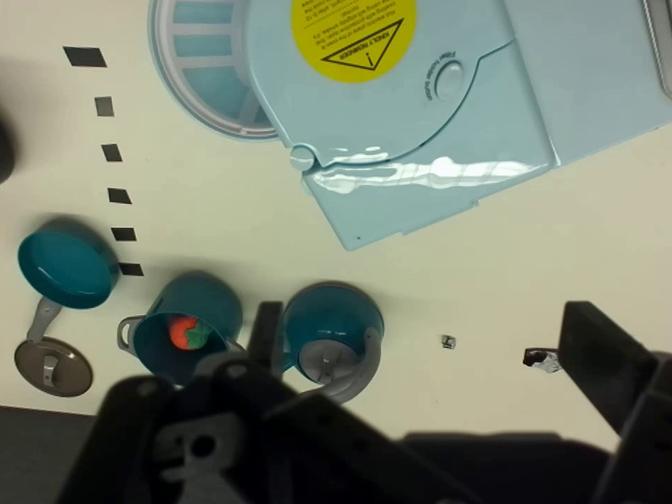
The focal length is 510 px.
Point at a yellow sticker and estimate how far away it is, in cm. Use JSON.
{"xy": [353, 36], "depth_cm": 27.5}
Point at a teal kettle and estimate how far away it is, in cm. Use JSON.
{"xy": [327, 315], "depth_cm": 57.2}
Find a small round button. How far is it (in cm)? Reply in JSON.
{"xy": [449, 80], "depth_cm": 28.0}
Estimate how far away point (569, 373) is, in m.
0.156
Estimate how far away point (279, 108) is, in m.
0.302
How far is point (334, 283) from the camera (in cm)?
60.9
